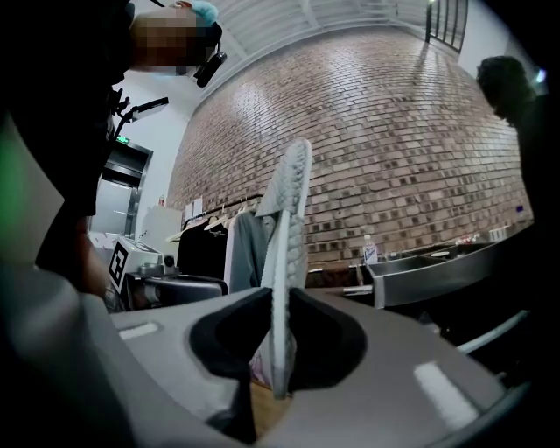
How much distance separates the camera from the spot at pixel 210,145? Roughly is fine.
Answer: 160 cm
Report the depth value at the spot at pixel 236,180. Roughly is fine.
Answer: 120 cm
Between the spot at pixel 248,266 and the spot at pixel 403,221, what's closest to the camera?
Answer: the spot at pixel 248,266
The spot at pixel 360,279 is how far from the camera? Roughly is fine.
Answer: 37 cm
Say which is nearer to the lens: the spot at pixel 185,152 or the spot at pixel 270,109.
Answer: the spot at pixel 270,109
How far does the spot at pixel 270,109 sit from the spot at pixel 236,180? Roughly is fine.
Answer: 89 cm
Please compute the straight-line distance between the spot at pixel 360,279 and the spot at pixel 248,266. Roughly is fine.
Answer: 41 cm
